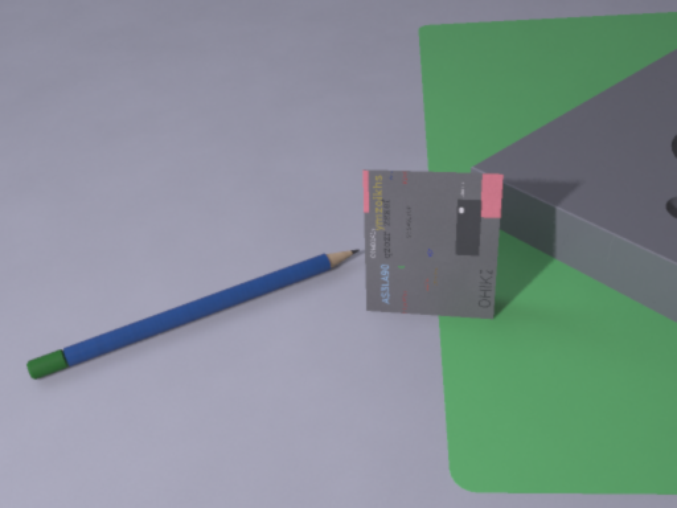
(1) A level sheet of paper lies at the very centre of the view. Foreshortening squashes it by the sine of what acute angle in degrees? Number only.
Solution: 38
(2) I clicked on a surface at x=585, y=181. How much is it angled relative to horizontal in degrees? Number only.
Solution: 0
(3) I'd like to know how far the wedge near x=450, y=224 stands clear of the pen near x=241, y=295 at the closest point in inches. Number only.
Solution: 0.8
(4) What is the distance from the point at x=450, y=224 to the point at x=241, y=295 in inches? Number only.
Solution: 3.4
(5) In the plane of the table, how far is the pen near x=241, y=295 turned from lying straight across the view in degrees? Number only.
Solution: 26
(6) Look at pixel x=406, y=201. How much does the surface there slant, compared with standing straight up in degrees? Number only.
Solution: 11
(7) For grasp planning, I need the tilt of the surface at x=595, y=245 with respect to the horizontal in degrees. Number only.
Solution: 90
